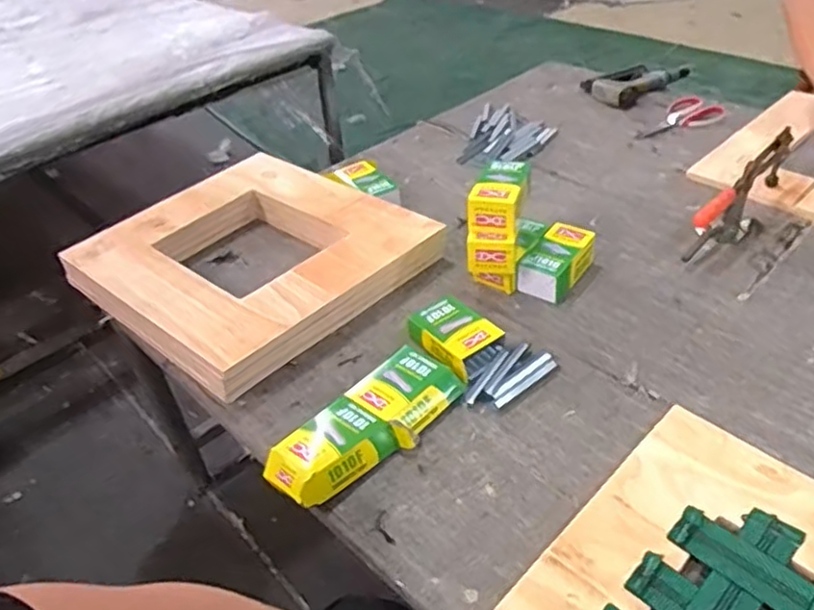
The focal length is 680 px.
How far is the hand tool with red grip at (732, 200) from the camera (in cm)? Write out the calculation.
Opposite edges: (681, 258), (789, 154)
Physical size ≈ 22.9 cm
Apparent size = √((789 − 681)² + (258 − 154)²) = 150 px
Depth = focal length × physical size ÷ apparent size = 680 × 22.9 ÷ 150 = 103.8 cm
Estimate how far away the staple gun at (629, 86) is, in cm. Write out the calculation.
Opposite edges: (591, 96), (690, 69)
Physical size ≈ 22.7 cm
Apparent size = √((690 − 591)² + (96 − 69)²) = 103 px
Depth = focal length × physical size ÷ apparent size = 680 × 22.7 ÷ 103 = 149.9 cm
